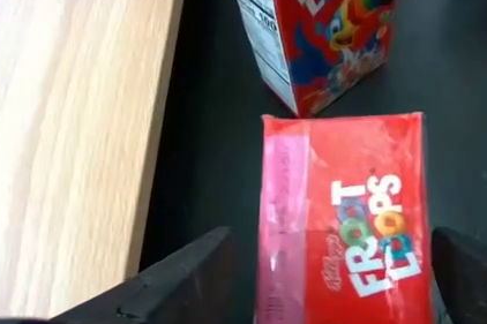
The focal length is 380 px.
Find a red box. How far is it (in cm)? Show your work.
Position in the image: (344, 310)
Edges: (259, 247), (428, 247)
Size in the image = 428 − 259 = 169 px
True size ≈ 4.1 cm
Depth = focal length × true size / size in the image = 380 × 4.1 / 169 = 9.2 cm
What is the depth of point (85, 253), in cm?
17.4
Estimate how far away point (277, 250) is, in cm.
9.3
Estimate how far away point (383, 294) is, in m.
0.086
